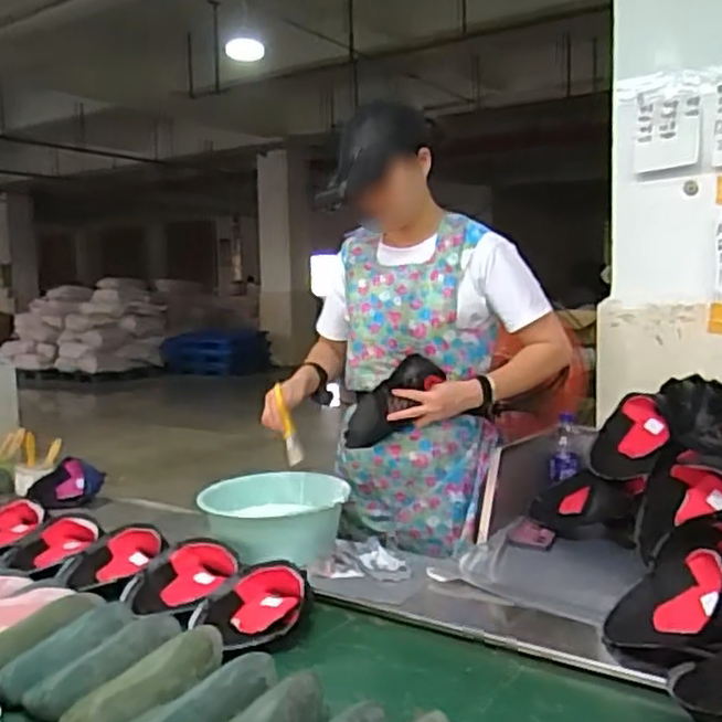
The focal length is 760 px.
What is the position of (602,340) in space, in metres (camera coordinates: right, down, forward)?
(0.574, -0.049, 1.814)

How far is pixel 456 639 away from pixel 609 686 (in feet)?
0.810

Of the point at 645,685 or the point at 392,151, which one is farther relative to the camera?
the point at 392,151

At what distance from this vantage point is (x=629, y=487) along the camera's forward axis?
160.8 cm

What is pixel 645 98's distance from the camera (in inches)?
70.00

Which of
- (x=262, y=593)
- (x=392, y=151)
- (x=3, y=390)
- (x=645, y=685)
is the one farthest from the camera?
(x=3, y=390)

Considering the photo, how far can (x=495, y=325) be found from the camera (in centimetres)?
161.9

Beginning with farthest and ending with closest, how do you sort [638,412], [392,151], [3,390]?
[3,390] > [638,412] > [392,151]

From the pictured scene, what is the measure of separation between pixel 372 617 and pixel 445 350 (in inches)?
22.12

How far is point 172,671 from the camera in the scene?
1056mm

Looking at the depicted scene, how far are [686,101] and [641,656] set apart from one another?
120.8 cm

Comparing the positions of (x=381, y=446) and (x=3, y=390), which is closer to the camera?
(x=381, y=446)

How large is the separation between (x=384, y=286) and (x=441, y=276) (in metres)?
0.133

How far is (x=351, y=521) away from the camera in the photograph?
5.697 feet

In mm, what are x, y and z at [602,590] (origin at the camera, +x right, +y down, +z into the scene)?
(423, 402, 1338)

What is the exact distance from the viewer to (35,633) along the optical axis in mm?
1189

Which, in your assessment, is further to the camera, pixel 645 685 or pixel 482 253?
pixel 482 253

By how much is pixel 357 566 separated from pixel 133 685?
0.578 meters

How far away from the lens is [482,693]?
1.101m

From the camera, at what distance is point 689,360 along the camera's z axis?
169.1cm

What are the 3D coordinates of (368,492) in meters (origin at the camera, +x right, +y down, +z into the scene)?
(0.016, 0.294, 1.699)

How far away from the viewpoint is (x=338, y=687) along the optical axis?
1.127m

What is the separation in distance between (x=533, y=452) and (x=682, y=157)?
2.463 ft
